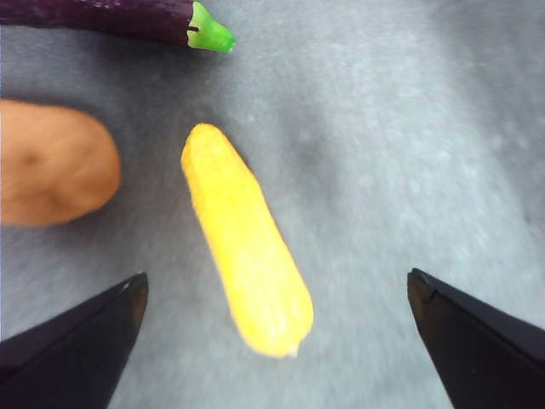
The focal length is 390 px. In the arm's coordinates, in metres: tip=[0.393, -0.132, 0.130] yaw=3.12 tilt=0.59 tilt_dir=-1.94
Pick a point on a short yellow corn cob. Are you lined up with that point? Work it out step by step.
Short yellow corn cob: at (244, 238)
Where the gripper would land: (248, 282)
Offset right in the picture: about -0.002 m
Offset up in the picture: about 0.023 m
Picture right, in the arm's axes = (cos(yaw), sin(yaw)) = (cos(3.12), sin(3.12)) = (-1.000, 0.022)
Picture up, in the arm's axes = (-sin(yaw), cos(yaw)) = (-0.022, -1.000)
Move = offset right * picture right + offset up * picture up = -0.002 * (-1.000, 0.022) + 0.023 * (-0.022, -1.000) = (0.001, -0.023) m
New position = tip + move = (0.393, -0.132) + (0.001, -0.023) = (0.394, -0.155) m
Length of the move = sqrt(0.001^2 + (-0.023)^2) = 0.023 m
Lined up (within 0.02 m)? 0.023 >= 0.02, so no
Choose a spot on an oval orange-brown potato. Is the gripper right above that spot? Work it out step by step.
Oval orange-brown potato: at (51, 163)
Where the gripper would land: (248, 282)
Offset right in the picture: about -0.094 m
Offset up in the picture: about 0.054 m
Picture right, in the arm's axes = (cos(yaw), sin(yaw)) = (cos(3.12), sin(3.12)) = (-1.000, 0.022)
Picture up, in the arm's axes = (-sin(yaw), cos(yaw)) = (-0.022, -1.000)
Move = offset right * picture right + offset up * picture up = -0.094 * (-1.000, 0.022) + 0.054 * (-0.022, -1.000) = (0.093, -0.056) m
New position = tip + move = (0.393, -0.132) + (0.093, -0.056) = (0.486, -0.188) m
Length of the move = sqrt(0.093^2 + (-0.056)^2) = 0.109 m
Lined up (within 0.02 m)? 0.109 >= 0.02, so no
